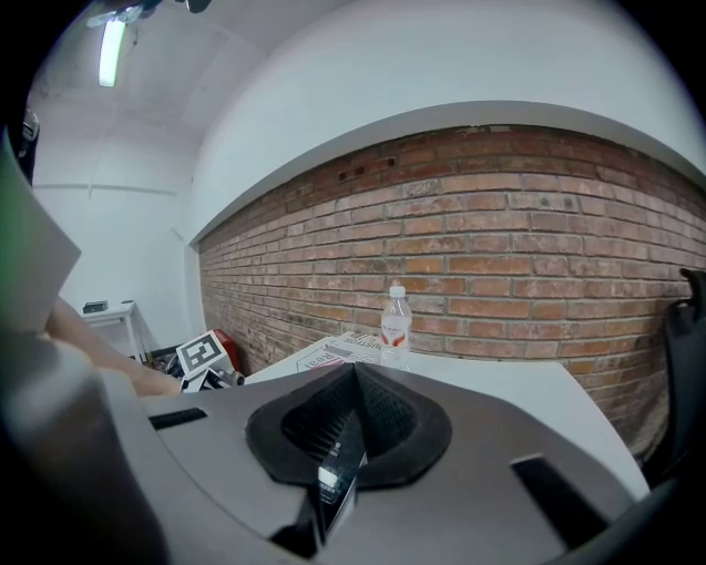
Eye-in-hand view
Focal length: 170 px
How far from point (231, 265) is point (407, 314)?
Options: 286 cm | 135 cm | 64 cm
135 cm
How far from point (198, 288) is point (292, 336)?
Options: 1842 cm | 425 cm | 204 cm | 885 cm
204 cm
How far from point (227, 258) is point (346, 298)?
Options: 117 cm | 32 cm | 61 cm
117 cm
